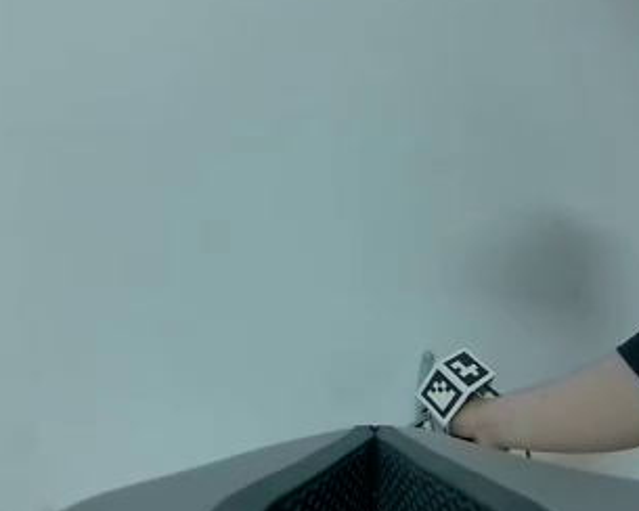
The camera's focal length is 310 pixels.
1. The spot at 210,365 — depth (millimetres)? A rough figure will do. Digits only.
520
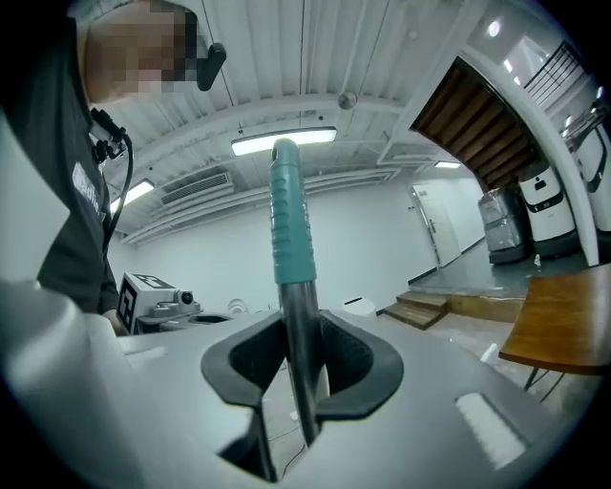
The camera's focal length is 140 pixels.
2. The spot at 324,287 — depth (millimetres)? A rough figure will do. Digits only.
2258
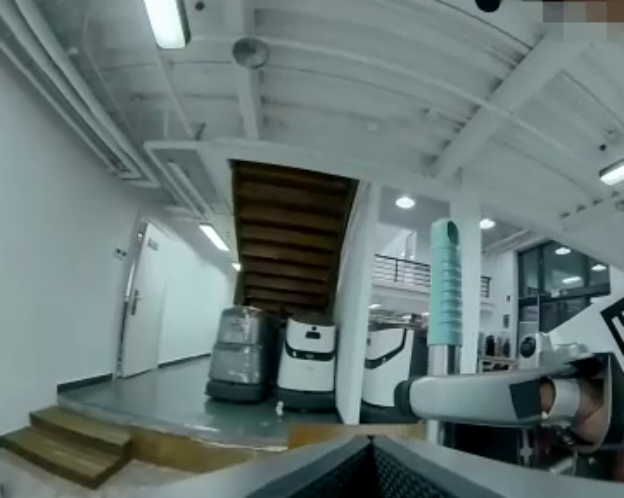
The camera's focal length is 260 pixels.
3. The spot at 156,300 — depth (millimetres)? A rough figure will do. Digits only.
3566
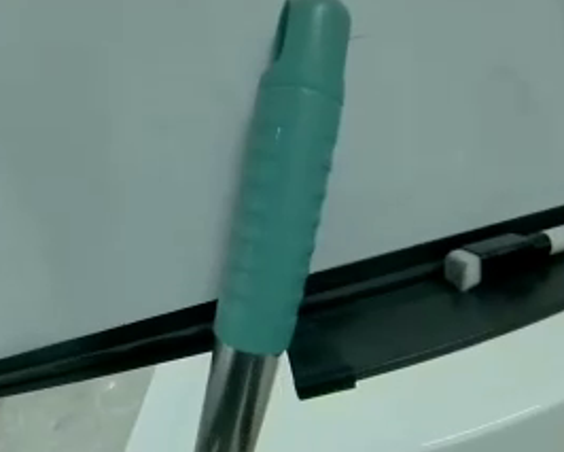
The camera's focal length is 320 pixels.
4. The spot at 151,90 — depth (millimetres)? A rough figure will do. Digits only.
82
